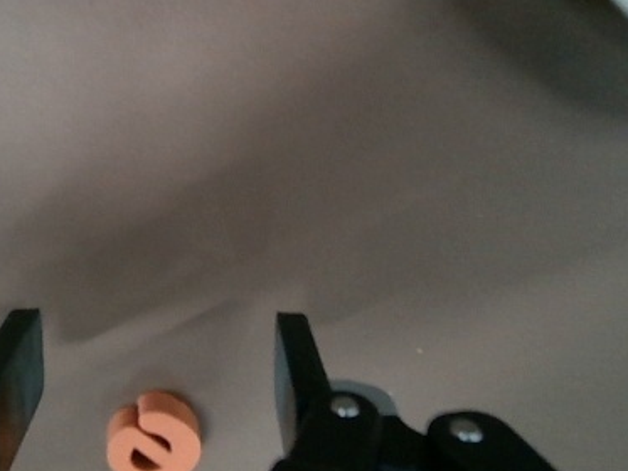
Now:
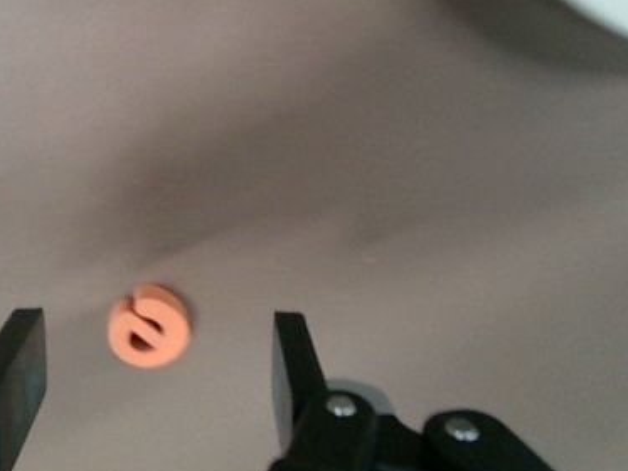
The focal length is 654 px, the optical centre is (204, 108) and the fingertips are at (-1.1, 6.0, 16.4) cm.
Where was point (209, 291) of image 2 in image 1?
[222, 393]
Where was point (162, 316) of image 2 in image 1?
[170, 431]
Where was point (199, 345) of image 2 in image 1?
[211, 461]
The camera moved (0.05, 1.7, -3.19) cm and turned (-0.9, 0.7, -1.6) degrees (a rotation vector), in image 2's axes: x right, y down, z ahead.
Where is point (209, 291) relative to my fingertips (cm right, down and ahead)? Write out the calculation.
Same point in image 1: (222, 393)
Lens distortion: small
Corrected for the turn = (222, 393) rotated by (0.9, -0.7, 1.6) degrees = (206, 381)
Parallax in y = 381 - 291 = 90 px
Pixels from centre = 381 - 108 = 273 px
Depth = (focal length · move down - pixels from centre · move ahead) / parallax = (654 · 1.7 - 273 · (-3.19)) / 90 = (1111.8 - (-870.87)) / 90 = 1982.67 / 90 = 22.0 cm
Right of the camera = (x - centre x) · depth / focal length = (209 - 204) · 22.0 / 654 = 0.2 cm
Down from the camera = (y - centre y) · depth / focal length = (291 - 108) · 22.0 / 654 = 6.2 cm
Offset = (right, down, depth) - fingertips = (0.2, 6.2, 22.0) - (-1.1, 6.0, 16.4) = (1.3, 0.2, 5.6) cm
If I closed now, would that point be between the fingertips? no
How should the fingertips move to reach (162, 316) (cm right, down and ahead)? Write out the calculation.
Same point in image 1: (170, 431)
Lens distortion: small
Corrected for the turn = (170, 431) rotated by (0.9, -0.7, 1.6) degrees = (153, 417)
Parallax in y = 417 - 316 = 101 px
Pixels from centre = 417 - 108 = 309 px
Depth = (focal length · move down - pixels from centre · move ahead) / parallax = (654 · 1.7 - 309 · (-3.19)) / 101 = (1111.8 - (-985.71)) / 101 = 2097.51 / 101 = 20.8 cm
Right of the camera = (x - centre x) · depth / focal length = (162 - 204) · 20.8 / 654 = -1.3 cm
Down from the camera = (y - centre y) · depth / focal length = (316 - 108) · 20.8 / 654 = 6.6 cm
Offset = (right, down, depth) - fingertips = (-1.3, 6.6, 20.8) - (-1.1, 6.0, 16.4) = (-0.2, 0.6, 4.4) cm
If I closed now, would that point be between the fingertips? no
